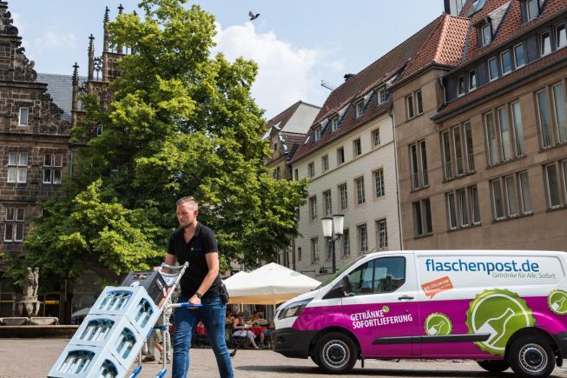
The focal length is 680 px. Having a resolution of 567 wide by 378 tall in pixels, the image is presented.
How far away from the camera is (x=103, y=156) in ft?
95.6

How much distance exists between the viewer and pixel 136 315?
5.90m

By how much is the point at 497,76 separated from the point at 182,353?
26.8 m

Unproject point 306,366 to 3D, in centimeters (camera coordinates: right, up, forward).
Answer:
(44, -351, 1343)

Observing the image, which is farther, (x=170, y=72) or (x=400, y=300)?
(x=170, y=72)

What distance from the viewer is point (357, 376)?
11160mm

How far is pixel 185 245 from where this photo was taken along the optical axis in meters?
6.76

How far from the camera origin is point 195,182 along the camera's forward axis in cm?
2808

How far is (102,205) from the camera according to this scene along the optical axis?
1032 inches

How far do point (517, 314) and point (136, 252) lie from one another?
16.4 m

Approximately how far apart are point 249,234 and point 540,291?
1739 cm

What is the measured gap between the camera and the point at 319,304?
12.0m

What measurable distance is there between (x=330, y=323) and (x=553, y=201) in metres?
17.6

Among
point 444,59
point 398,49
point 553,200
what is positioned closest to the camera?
point 553,200

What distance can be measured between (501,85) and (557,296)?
18842 mm

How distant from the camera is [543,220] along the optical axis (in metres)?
26.7

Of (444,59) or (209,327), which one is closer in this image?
(209,327)

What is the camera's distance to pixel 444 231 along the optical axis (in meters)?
32.2

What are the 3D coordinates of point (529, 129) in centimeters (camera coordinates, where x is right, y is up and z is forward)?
(975, 238, 2767)

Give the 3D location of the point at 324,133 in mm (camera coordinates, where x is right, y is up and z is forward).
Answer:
(2692, 3700, 45300)

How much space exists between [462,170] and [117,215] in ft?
51.4

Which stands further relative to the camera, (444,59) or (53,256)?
(444,59)

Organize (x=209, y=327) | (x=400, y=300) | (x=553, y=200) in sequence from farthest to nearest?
(x=553, y=200)
(x=400, y=300)
(x=209, y=327)
